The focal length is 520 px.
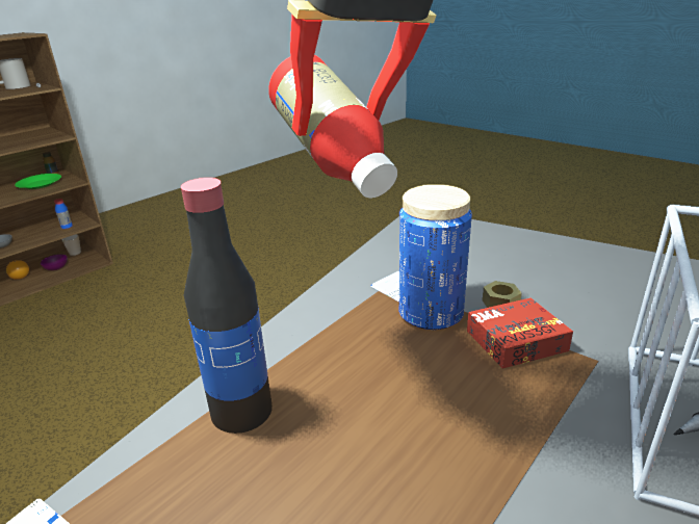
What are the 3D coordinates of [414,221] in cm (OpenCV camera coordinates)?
(6.8, -4.2, 54.6)

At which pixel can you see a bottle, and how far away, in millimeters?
(224, 315), 411 millimeters

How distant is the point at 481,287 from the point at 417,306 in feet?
0.445

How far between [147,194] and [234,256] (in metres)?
2.567

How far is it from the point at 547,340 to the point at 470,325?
8.1 centimetres

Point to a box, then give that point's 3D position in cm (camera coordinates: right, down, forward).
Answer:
(518, 332), at (17.5, 7.3, 55.0)

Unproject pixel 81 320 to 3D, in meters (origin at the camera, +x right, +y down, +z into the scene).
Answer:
(-0.920, 0.202, 1.724)

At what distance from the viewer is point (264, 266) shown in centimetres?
202.0

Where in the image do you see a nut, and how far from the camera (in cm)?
(500, 290), 65.4 cm

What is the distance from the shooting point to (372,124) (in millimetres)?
376

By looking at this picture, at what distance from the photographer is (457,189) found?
0.572 meters

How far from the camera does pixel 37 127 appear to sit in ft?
6.506

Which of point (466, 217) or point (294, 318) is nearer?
point (466, 217)

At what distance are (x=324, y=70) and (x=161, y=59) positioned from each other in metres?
2.520

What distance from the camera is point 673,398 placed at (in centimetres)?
35.8

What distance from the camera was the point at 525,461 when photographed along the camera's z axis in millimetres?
439

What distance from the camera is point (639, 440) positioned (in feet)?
1.437

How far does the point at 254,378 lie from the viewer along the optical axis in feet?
1.488

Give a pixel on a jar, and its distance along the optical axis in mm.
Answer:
(434,255), 551 mm

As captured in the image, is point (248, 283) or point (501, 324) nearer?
point (248, 283)

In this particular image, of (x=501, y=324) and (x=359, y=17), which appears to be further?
(x=501, y=324)
